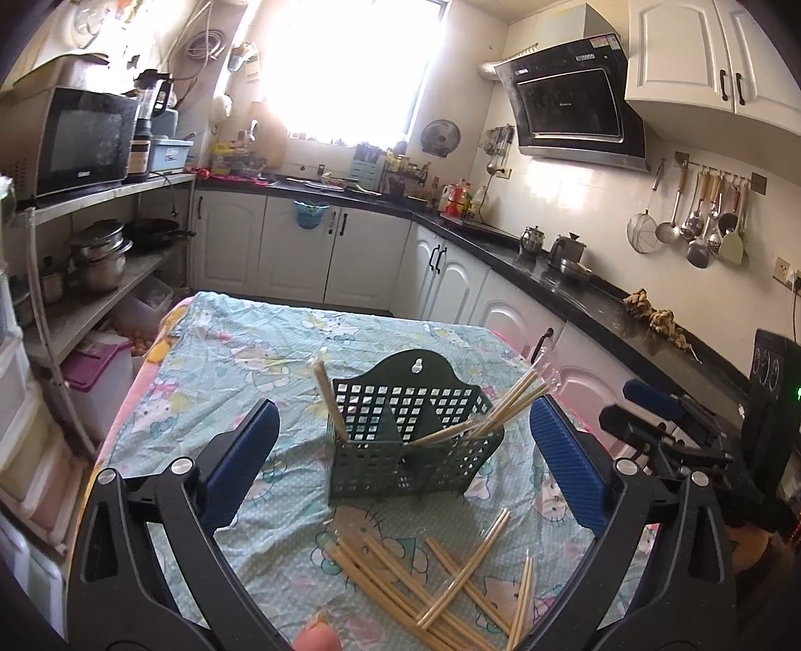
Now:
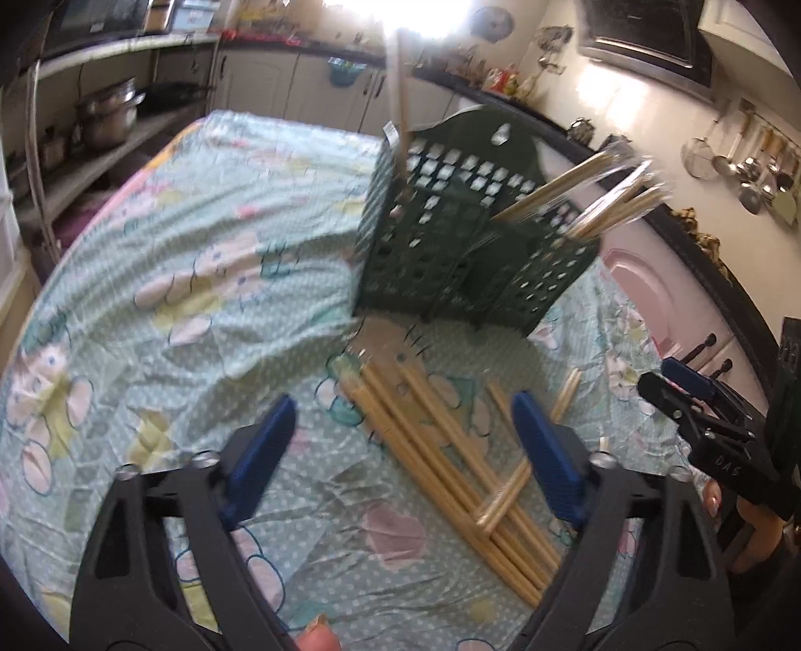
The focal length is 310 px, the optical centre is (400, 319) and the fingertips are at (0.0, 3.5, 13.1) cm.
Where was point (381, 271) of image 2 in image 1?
[343, 476]
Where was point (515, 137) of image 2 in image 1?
[427, 365]
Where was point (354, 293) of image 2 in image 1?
[328, 489]
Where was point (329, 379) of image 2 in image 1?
[318, 548]
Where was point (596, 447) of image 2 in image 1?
[521, 568]
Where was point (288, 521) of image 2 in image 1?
[303, 626]
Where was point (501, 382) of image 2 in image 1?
[436, 535]
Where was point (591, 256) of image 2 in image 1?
[497, 442]
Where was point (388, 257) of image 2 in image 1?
[346, 467]
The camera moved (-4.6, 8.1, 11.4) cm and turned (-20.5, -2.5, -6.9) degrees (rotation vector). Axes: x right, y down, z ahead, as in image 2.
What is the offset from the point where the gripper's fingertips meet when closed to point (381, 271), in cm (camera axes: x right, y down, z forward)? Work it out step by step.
Same point in image 1: (343, 476)
Lens distortion: too large to triangulate
Depth by eye ≈ 20.2 cm
Right of the camera = (x - centre x) · depth / focal length = (381 - 400) · 20.2 / 310 = -1.2 cm
Down from the camera = (y - centre y) · depth / focal length = (271 - 319) · 20.2 / 310 = -3.1 cm
From the fingertips = (right, down, depth) - fingertips = (-1.2, -3.1, 20.2) - (0.0, 3.5, 13.1) = (-1.2, -6.6, 7.1) cm
Would the fingertips close on that exact spot? no
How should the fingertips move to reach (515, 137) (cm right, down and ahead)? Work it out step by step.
Same point in image 1: (427, 365)
Lens distortion: too large to triangulate
Depth by eye ≈ 20.2 cm
Right of the camera ≈ 9.1 cm
Down from the camera ≈ -14.3 cm
From the fingertips = (right, down, depth) - fingertips = (9.1, -14.3, 20.2) - (0.0, 3.5, 13.1) = (9.1, -17.8, 7.1) cm
Would the fingertips close on that exact spot? no
